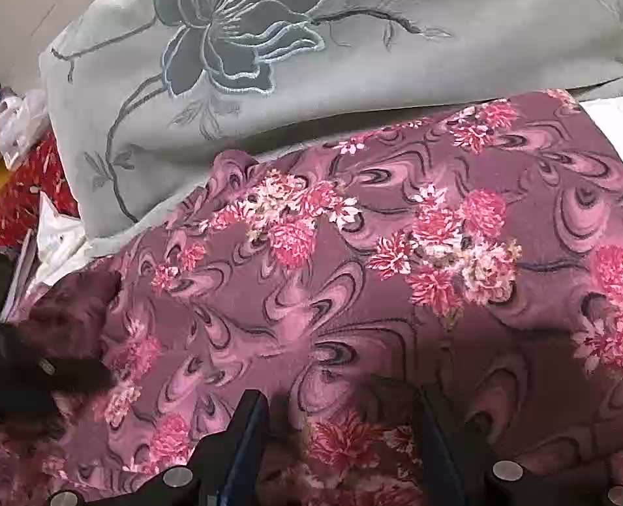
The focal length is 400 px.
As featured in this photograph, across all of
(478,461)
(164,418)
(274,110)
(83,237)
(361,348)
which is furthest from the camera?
(83,237)

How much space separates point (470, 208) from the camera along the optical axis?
0.143 metres

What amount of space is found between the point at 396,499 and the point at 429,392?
3.2cm

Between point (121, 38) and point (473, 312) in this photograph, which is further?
point (121, 38)

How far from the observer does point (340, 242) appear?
16.2 cm

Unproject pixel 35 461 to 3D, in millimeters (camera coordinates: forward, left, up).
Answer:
(165, 160, -112)

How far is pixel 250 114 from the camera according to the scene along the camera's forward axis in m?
0.271

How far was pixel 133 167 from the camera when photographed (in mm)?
326

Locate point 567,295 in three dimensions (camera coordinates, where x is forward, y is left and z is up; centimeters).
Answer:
(10.3, -7.7, -1.1)

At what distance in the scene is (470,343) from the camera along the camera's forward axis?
11.2 cm

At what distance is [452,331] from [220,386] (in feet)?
0.291

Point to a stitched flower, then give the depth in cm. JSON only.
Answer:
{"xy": [362, 12], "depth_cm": 21.9}

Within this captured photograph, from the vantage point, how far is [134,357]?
18.5 cm

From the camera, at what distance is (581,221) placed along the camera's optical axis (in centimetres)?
11.6

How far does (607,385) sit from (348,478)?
79 mm

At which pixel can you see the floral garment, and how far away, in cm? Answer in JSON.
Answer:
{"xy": [395, 266], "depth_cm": 14.3}

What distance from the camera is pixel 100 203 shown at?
1.186 feet

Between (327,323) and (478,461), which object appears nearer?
(478,461)
